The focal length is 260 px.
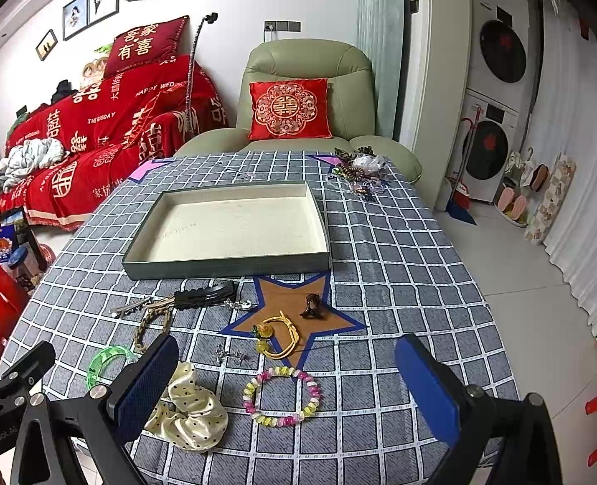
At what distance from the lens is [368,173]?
1.915 feet

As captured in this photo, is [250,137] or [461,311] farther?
[250,137]

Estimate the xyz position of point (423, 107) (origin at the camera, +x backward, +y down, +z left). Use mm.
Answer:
(-1098, -717, -656)

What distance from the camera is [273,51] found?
3.975 ft

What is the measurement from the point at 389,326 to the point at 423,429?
130 millimetres

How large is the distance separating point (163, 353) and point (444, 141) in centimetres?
157.2

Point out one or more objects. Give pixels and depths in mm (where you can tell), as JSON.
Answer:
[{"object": "yellow cord bracelet", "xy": [278, 333]}, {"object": "black hair clip", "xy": [205, 295], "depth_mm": 303}, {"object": "empty grey-green tray", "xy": [226, 267], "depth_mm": 321}, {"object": "green bangle", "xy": [101, 361]}, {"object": "pastel bead bracelet", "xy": [282, 396]}, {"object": "green armchair", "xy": [352, 102], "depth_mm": 1247}]

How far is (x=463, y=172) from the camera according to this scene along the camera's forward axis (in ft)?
4.755

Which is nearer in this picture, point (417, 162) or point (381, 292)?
point (381, 292)

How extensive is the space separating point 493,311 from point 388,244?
1.064 meters

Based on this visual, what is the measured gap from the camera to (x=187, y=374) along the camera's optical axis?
183 mm

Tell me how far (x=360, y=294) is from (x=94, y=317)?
366 millimetres

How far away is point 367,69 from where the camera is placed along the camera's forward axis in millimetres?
1241

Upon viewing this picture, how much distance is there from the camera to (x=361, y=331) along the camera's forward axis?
0.897 feet

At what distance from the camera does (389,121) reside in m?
1.331

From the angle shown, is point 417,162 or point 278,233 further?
point 417,162

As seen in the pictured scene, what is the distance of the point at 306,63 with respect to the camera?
121.1 cm

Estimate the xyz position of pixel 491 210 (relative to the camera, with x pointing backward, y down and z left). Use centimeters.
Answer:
(-176.1, -31.7, -167.7)
